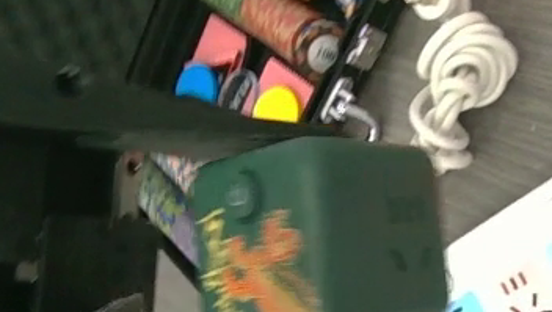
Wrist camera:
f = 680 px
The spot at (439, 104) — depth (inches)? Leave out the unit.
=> 16.6
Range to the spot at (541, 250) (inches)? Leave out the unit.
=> 14.7
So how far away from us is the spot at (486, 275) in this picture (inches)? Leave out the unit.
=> 15.5
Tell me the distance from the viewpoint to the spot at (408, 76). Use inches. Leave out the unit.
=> 19.3
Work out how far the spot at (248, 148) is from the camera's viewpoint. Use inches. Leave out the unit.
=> 8.1
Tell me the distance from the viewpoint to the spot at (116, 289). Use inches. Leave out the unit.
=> 9.5
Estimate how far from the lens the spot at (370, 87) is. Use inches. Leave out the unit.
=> 20.2
